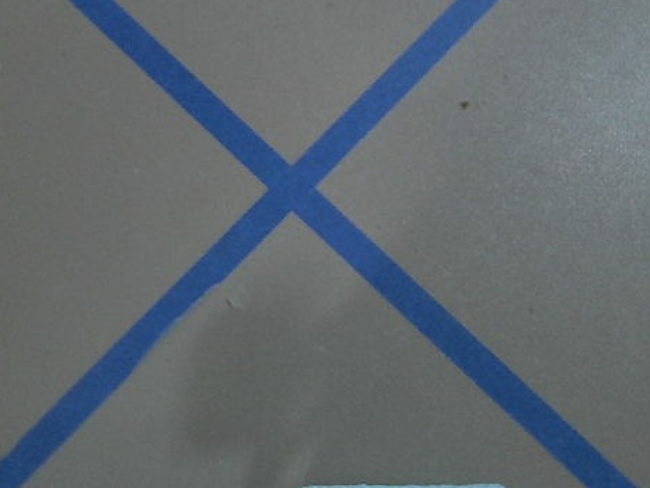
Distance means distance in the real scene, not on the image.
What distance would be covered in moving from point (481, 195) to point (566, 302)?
0.041 metres

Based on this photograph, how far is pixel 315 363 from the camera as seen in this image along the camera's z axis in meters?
0.196

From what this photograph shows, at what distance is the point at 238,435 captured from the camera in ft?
0.639

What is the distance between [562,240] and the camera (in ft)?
0.648

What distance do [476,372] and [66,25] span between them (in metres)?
0.169

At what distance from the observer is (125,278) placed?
20.0 cm

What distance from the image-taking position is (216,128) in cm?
20.4

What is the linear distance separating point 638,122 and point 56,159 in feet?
0.602

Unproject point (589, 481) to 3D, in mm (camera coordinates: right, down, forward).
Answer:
(78, 70, 191)

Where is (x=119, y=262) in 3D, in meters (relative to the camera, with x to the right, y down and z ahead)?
(-0.063, 0.006, 0.200)

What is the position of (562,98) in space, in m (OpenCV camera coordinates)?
(0.076, -0.046, 0.202)

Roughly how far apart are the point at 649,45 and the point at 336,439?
15.8cm

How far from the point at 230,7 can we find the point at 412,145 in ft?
0.243

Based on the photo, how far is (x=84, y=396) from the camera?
0.197 metres

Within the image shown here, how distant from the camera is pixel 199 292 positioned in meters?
0.199

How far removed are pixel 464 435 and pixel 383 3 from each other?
0.137 metres

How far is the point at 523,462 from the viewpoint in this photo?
192 mm

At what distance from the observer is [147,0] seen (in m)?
0.208
